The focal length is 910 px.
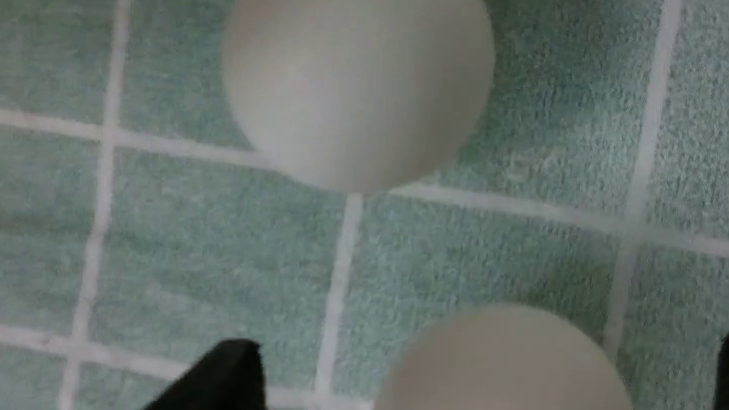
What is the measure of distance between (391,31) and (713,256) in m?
0.066

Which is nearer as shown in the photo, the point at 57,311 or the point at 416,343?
the point at 416,343

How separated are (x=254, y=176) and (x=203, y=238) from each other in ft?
0.051

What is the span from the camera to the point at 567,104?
149mm

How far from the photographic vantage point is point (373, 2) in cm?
12.3

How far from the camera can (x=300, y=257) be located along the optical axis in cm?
16.6

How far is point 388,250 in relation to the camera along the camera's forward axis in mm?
160

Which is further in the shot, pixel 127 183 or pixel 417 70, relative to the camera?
pixel 127 183

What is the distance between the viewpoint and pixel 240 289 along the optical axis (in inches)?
6.68

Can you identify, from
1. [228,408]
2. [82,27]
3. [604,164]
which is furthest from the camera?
[82,27]

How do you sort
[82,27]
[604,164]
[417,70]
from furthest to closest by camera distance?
[82,27], [604,164], [417,70]

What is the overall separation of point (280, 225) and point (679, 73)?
2.93 inches

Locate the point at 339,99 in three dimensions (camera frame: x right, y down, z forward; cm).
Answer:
(-0.3, -1.4, 12.5)

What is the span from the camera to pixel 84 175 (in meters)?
0.177

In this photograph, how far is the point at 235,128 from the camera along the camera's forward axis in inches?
6.55

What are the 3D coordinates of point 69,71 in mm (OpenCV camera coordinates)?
(-54, -25, 175)

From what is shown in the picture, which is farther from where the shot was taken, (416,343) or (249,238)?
(249,238)

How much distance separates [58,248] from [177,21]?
0.049m

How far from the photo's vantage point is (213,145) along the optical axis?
0.168 m

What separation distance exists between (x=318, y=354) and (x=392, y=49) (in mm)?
65

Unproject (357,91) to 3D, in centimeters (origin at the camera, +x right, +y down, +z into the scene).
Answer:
(-0.1, -1.6, 12.4)

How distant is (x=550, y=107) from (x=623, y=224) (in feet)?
0.075

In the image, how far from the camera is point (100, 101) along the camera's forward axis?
17.4 cm
